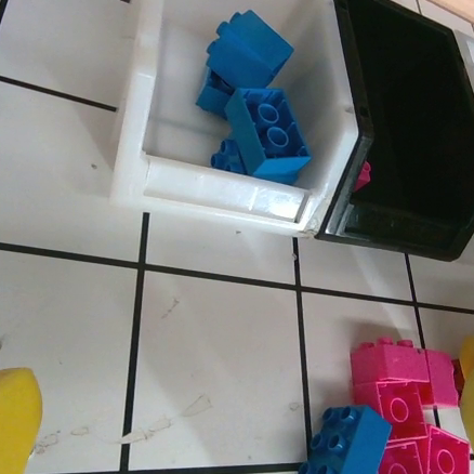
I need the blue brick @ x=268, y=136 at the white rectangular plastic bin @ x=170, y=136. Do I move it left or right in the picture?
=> left
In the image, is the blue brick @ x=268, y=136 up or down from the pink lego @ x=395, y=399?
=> up
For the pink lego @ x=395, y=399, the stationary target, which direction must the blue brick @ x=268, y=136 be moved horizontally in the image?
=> right
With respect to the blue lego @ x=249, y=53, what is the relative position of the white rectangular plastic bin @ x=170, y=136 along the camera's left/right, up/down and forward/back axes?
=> 2.0 in to the left, then 1.8 in down, then 0.7 in forward
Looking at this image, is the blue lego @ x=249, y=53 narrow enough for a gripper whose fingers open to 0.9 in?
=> nope
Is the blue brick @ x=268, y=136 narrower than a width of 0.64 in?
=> nope
